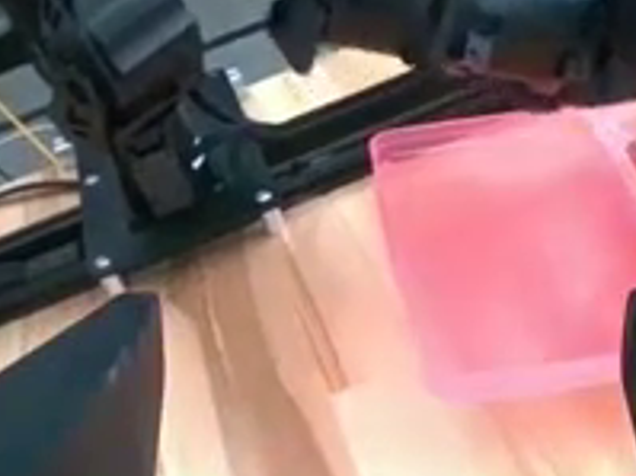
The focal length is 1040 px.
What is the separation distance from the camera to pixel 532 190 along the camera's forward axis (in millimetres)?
608

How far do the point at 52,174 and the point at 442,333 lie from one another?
38.9cm

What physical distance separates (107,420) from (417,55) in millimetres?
368

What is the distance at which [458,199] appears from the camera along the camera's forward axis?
2.040 ft

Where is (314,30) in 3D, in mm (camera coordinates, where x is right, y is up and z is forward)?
(-1, 90, 440)

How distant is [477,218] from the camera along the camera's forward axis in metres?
0.601

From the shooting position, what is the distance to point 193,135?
66.1cm

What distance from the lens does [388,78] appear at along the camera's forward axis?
2.455 ft

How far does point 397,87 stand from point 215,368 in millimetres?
249

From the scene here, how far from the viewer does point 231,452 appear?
0.519 metres

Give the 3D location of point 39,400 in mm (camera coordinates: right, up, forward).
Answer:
(-21, -12, 79)

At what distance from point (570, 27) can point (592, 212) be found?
6.56 inches

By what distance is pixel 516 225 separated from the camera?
1.919 ft

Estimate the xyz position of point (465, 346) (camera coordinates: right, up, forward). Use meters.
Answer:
(0.073, -0.053, 0.524)

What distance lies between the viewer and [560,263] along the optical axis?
550mm

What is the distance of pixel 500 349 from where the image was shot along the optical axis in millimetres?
514
